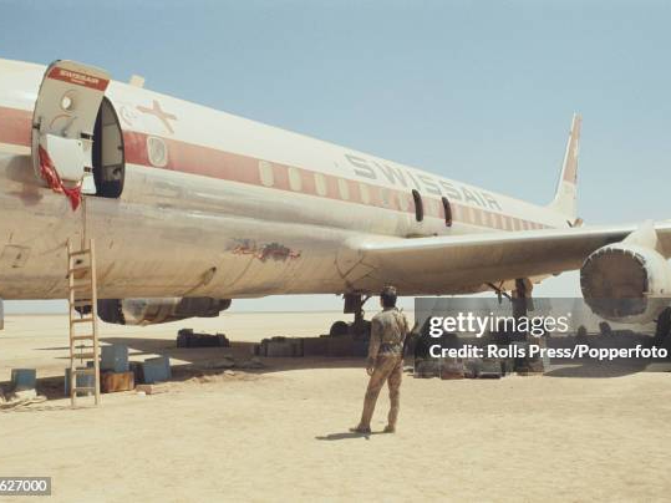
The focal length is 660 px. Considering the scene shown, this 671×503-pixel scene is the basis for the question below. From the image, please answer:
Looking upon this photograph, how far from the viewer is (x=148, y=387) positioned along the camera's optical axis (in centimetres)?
1009

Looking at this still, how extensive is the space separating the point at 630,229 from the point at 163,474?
9.99 m

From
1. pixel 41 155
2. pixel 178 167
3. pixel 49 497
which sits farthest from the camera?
pixel 178 167

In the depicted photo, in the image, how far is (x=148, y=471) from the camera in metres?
5.34

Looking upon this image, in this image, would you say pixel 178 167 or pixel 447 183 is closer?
pixel 178 167

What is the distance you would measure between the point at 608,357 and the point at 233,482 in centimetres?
1221

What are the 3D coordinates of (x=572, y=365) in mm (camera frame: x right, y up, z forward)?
(4819, -2321, 13448)

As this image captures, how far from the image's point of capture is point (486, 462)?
17.9ft

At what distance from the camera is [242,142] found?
11.5 m

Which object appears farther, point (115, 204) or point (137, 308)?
point (137, 308)

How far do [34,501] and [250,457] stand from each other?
1770mm

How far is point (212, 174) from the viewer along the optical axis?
10.6m

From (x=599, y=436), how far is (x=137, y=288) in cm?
689

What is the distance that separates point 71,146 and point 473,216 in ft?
41.6

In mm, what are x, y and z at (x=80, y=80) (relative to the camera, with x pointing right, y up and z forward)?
(-3299, 2214, 8640)

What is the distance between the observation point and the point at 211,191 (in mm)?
10455

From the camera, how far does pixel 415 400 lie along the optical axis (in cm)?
907

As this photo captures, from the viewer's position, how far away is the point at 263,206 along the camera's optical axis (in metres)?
11.4

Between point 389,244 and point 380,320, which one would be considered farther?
point 389,244

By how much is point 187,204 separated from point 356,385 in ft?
12.7

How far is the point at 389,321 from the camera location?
6875 millimetres

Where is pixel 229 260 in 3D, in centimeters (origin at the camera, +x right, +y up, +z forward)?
(-173, -15, 1092)

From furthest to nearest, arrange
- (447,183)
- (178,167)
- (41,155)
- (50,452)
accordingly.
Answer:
(447,183), (178,167), (41,155), (50,452)
